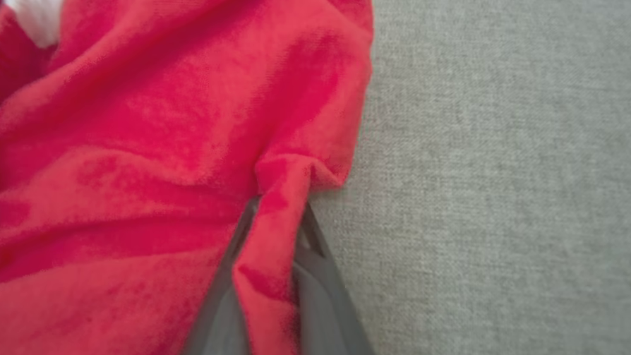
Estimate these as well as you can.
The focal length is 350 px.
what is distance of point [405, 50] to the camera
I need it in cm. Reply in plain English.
About 13.6 cm from the camera.
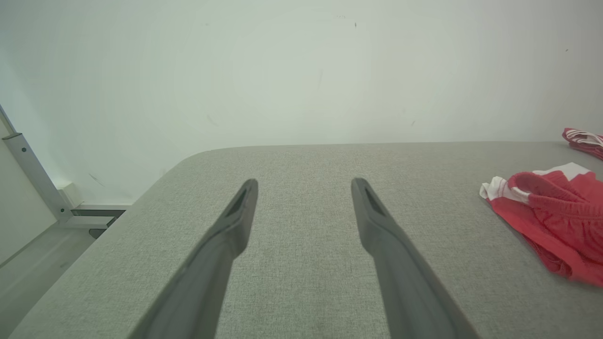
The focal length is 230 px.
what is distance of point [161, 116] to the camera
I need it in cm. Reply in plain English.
About 68.3 cm from the camera.
